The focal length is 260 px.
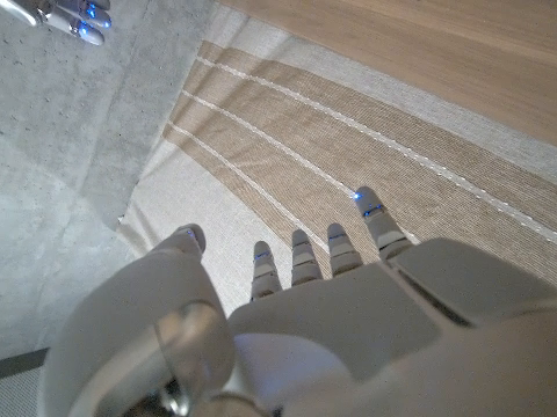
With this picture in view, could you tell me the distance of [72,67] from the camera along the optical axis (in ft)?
2.094

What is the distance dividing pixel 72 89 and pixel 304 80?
0.624 m

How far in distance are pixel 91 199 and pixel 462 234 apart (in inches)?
41.02

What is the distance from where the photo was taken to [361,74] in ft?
1.902

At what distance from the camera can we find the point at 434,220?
0.454 meters

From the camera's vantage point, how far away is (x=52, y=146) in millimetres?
691

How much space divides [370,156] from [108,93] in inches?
29.38

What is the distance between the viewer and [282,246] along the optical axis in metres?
0.605

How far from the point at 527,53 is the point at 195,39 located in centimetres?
83.3

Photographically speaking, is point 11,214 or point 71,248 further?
point 71,248

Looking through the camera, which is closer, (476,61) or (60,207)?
(476,61)

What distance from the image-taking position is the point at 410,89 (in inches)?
20.47

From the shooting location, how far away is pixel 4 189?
659mm

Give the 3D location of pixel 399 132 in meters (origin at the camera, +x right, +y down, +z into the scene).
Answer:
(0.224, -0.130, 0.513)

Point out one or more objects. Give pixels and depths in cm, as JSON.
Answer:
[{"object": "striped curtain", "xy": [354, 162], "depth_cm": 54.8}]

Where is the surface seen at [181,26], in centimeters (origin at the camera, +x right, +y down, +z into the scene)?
(-30.2, -51.7, 78.3)

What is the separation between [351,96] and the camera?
0.584 meters

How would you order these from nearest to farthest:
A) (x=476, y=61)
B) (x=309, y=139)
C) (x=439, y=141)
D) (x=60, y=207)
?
(x=476, y=61) < (x=439, y=141) < (x=309, y=139) < (x=60, y=207)
